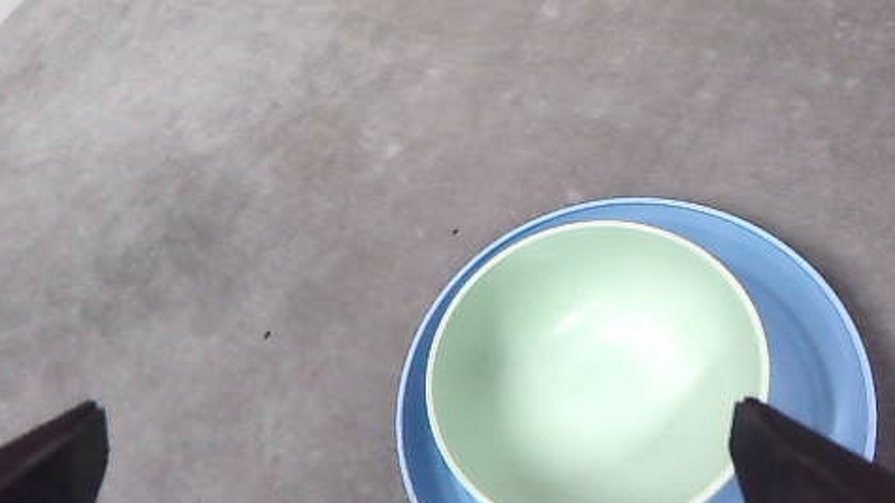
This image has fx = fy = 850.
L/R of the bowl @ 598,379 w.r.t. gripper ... right
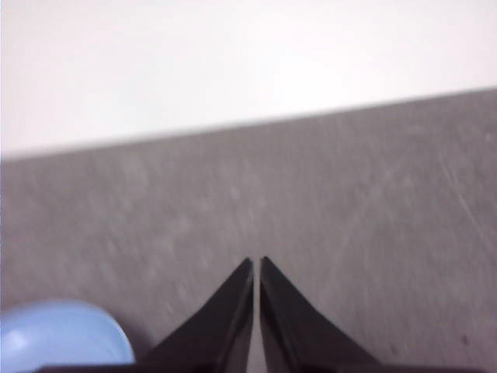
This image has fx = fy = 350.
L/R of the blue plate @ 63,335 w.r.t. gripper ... left
